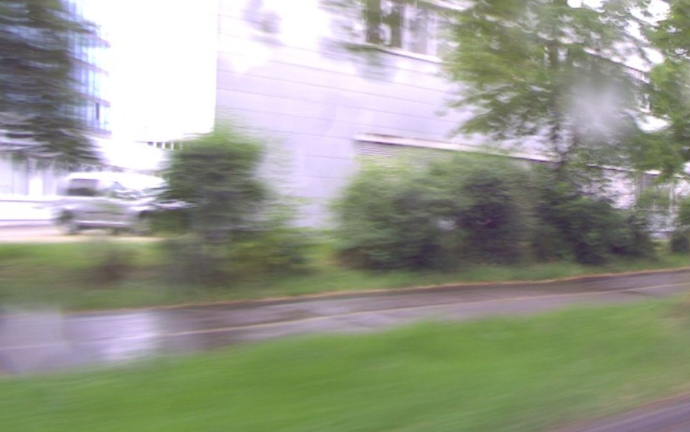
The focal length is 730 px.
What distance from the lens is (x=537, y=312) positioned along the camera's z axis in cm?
962

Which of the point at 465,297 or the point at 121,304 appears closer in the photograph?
the point at 121,304

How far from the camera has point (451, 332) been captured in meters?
7.97

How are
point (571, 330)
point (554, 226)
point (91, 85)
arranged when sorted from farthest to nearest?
1. point (554, 226)
2. point (91, 85)
3. point (571, 330)

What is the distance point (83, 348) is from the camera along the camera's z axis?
8649 millimetres

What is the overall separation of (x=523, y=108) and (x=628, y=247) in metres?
5.00

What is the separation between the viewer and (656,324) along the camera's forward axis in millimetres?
8360

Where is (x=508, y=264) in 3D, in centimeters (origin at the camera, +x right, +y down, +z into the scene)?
(358, 103, 1559)

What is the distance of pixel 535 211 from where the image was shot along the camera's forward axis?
60.6ft

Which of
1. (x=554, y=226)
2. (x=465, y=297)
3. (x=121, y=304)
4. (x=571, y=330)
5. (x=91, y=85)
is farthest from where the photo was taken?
(x=554, y=226)

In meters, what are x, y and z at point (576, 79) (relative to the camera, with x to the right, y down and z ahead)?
(5.98, -3.42, 18.13)

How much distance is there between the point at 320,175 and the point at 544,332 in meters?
15.8

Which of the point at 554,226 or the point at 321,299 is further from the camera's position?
the point at 554,226

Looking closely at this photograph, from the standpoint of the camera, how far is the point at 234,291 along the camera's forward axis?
40.4ft

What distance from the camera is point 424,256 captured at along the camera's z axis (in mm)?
15199

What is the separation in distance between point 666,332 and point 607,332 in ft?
2.71

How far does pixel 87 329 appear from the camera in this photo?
9636mm

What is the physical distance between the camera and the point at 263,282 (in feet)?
43.2

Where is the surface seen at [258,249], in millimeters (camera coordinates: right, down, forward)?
(-1453, 567, 13221)

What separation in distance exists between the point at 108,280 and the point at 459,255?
7.55 meters

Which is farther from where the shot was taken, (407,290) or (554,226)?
(554,226)

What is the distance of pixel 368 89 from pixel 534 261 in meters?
9.61

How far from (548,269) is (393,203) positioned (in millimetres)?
4277
